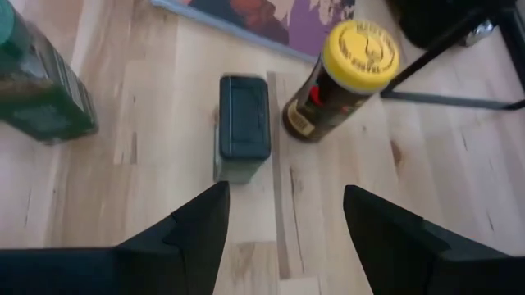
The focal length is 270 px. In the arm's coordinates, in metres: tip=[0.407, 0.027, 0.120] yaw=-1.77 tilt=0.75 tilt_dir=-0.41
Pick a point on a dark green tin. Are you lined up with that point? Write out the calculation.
Dark green tin: pixel (244, 127)
Spot straight below the gripper: (248, 223)
Offset right in the image ≈ -0.015 m
Offset up in the image ≈ 0.049 m
Image right, in the arm's axes = (cos(yaw), sin(yaw)) = (cos(-1.77), sin(-1.77)) = (-0.198, -0.980)
Image up, in the arm's axes = (-sin(yaw), cos(yaw)) = (0.980, -0.198)
Move = offset right × image right + offset up × image up = -0.015 × (-0.198, -0.980) + 0.049 × (0.980, -0.198) = (0.051, 0.005) m
Target = tip + move = (0.407, 0.027) + (0.051, 0.005) = (0.458, 0.032) m
Length of the move = √(0.051² + 0.005²) = 0.051 m
Lined up (within 0.02 m)? 0.051 ≥ 0.02, so no
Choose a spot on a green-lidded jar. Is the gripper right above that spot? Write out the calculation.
Green-lidded jar: pixel (37, 90)
Spot straight below the gripper: (248, 223)
Offset right in the image ≈ -0.134 m
Offset up in the image ≈ 0.064 m
Image right, in the arm's axes = (cos(yaw), sin(yaw)) = (cos(-1.77), sin(-1.77)) = (-0.198, -0.980)
Image up, in the arm's axes = (-sin(yaw), cos(yaw)) = (0.980, -0.198)
Move = offset right × image right + offset up × image up = -0.134 × (-0.198, -0.980) + 0.064 × (0.980, -0.198) = (0.089, 0.119) m
Target = tip + move = (0.407, 0.027) + (0.089, 0.119) = (0.496, 0.146) m
Length of the move = √(0.089² + 0.119²) = 0.149 m
Lined up (within 0.02 m)? 0.149 ≥ 0.02, so no
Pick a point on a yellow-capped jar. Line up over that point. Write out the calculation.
Yellow-capped jar: pixel (347, 73)
Spot straight below the gripper: (248, 223)
Offset right in the image ≈ 0.043 m
Offset up in the image ≈ 0.077 m
Image right, in the arm's axes = (cos(yaw), sin(yaw)) = (cos(-1.77), sin(-1.77)) = (-0.198, -0.980)
Image up, in the arm's axes = (-sin(yaw), cos(yaw)) = (0.980, -0.198)
Move = offset right × image right + offset up × image up = 0.043 × (-0.198, -0.980) + 0.077 × (0.980, -0.198) = (0.067, -0.057) m
Target = tip + move = (0.407, 0.027) + (0.067, -0.057) = (0.474, -0.030) m
Length of the move = √(0.067² + (-0.057)²) = 0.088 m
Lined up before moving (within 0.02 m)? 0.088 ≥ 0.02, so no
